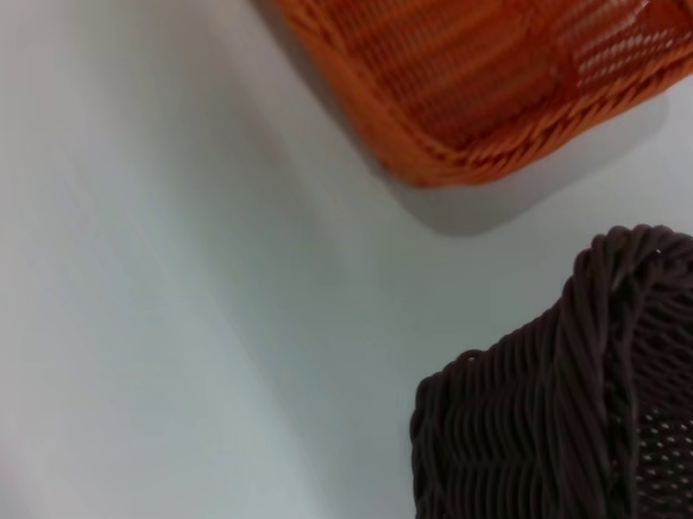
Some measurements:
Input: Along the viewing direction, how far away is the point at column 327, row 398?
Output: 0.356m.
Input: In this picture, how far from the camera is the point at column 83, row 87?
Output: 0.362m.
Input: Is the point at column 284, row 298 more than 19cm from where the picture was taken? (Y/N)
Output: Y.
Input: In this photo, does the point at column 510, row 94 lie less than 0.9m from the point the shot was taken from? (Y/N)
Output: Y.
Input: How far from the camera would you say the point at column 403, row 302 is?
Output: 0.377m.
